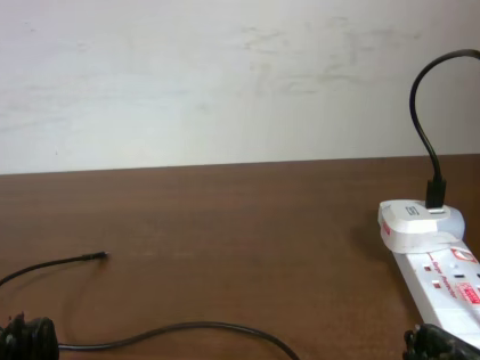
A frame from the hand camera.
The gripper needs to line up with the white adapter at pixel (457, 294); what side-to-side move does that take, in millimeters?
179 right
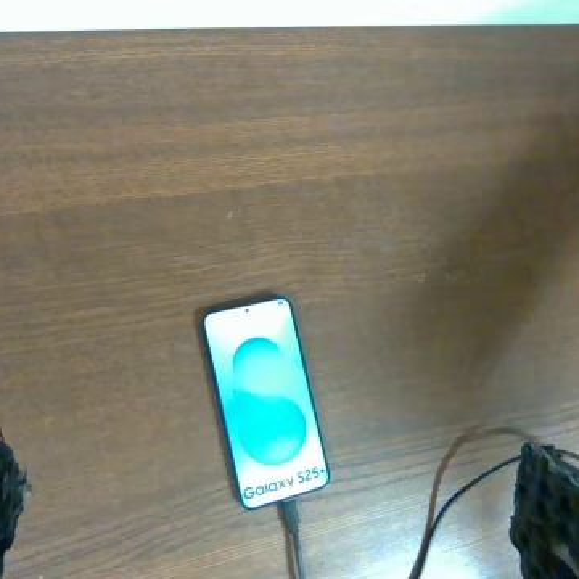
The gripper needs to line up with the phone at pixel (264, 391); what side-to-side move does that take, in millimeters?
10 left
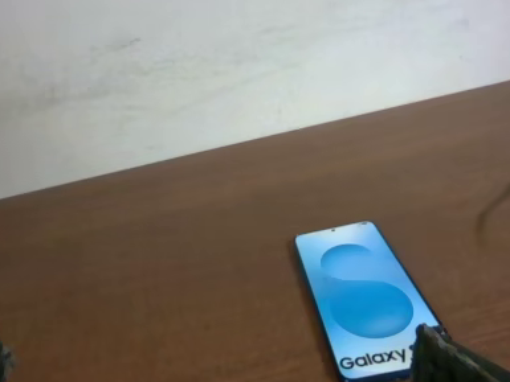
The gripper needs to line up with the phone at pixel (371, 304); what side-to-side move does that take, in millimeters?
113 right
